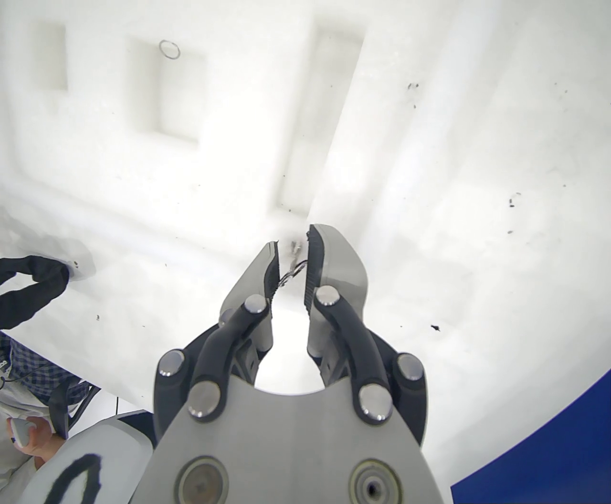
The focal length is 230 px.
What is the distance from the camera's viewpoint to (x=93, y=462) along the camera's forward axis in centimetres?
35.9

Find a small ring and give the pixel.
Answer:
(169, 49)

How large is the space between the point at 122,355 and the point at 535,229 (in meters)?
0.475

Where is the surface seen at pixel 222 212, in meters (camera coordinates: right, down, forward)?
(-0.048, -0.019, 0.144)

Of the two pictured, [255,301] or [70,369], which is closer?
[255,301]

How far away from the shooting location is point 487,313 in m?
0.168

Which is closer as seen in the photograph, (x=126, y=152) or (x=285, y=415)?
(x=285, y=415)

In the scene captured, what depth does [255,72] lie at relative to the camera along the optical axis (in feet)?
0.359

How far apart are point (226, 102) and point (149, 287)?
0.684 ft

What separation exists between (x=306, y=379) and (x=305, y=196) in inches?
8.26

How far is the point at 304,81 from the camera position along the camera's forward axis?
0.107m

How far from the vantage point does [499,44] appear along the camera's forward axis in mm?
106

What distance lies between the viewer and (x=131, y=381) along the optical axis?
34.2 centimetres

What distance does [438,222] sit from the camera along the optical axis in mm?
149

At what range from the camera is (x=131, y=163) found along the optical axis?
144mm

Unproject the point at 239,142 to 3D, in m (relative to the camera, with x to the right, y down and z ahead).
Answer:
(-0.033, -0.055, 0.126)

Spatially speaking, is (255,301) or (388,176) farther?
(388,176)

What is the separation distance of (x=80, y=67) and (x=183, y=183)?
94 millimetres

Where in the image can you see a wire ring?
[291, 267]
